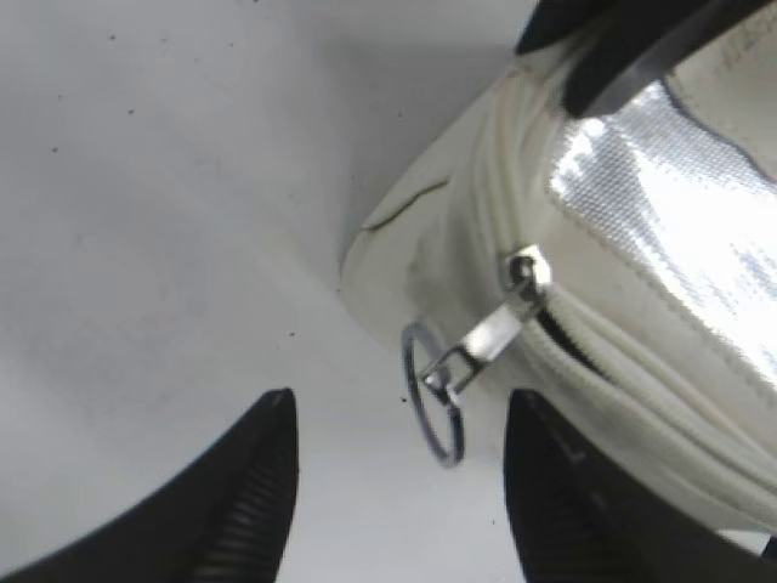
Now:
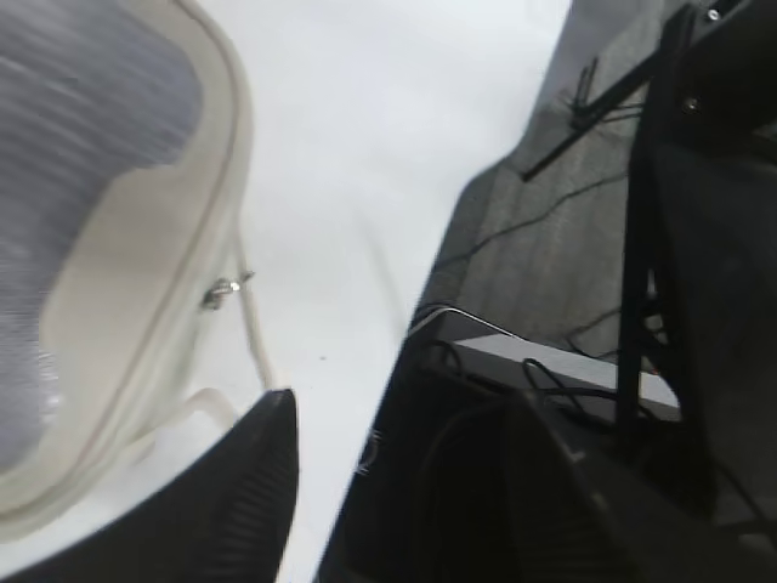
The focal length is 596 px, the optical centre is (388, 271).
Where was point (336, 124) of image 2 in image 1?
out of view
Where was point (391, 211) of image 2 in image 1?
out of view
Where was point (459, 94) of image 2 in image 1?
out of view
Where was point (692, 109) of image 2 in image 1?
out of view
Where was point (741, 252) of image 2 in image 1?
out of view
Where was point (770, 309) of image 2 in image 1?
out of view
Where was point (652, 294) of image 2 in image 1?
out of view
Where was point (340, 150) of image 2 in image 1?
out of view
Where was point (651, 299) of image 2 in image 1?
out of view
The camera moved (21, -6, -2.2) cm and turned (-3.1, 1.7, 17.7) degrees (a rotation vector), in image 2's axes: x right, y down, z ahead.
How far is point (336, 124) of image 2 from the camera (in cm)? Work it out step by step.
Match in image 1: out of view, so can't triangulate
Depth by eye ≈ 34.6 cm
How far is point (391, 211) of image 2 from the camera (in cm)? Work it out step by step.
Match in image 1: out of view, so can't triangulate
Depth by eye ≈ 34.3 cm
